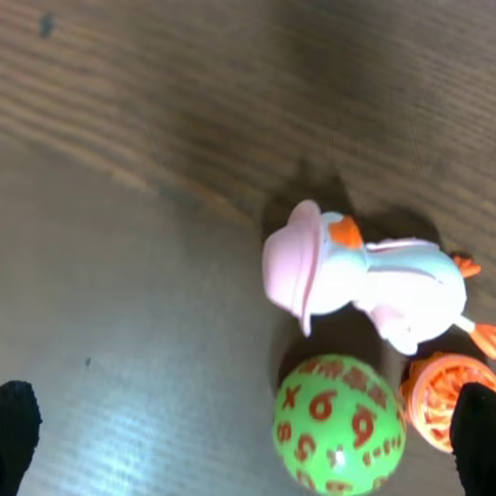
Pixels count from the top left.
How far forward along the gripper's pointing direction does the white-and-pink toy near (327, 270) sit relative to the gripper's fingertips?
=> It's 4.6 inches.
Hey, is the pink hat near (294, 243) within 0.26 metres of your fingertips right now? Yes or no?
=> yes
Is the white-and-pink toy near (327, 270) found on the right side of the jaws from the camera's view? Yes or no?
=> yes
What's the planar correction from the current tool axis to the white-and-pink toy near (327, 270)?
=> Go 1.7 inches right and 1.2 inches down.
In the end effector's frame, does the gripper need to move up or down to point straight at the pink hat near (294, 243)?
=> The gripper should go down.
